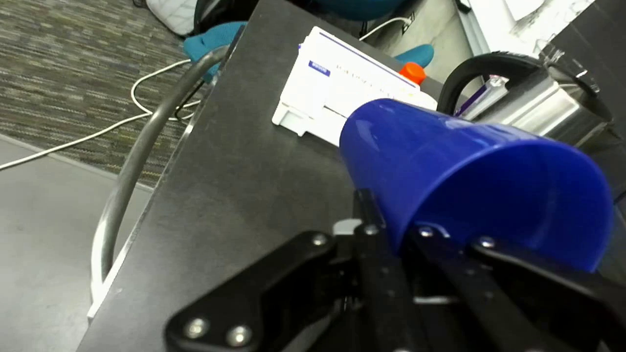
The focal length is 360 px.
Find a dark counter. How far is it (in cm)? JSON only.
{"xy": [254, 195], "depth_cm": 44.2}
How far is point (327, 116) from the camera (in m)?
0.518
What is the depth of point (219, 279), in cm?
36.4
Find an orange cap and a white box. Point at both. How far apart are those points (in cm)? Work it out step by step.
Orange cap: at (413, 72), depth ~ 76.9 cm
White box: at (337, 77), depth ~ 55.9 cm
Gap in the image plane ~ 19.2 cm
Depth gap = 76.9 - 55.9 = 21.0 cm
Distance = sqrt(gap in the image plane**2 + depth gap**2) = sqrt(19.2**2 + 21.0**2) = 28.5 cm
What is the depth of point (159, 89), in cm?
167.8
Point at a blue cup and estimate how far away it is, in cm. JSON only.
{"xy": [405, 142], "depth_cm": 15.8}
